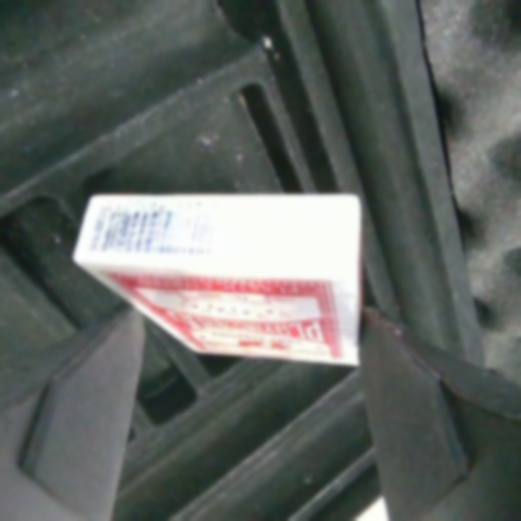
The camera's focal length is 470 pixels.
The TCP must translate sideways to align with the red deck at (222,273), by 0.005 m left.
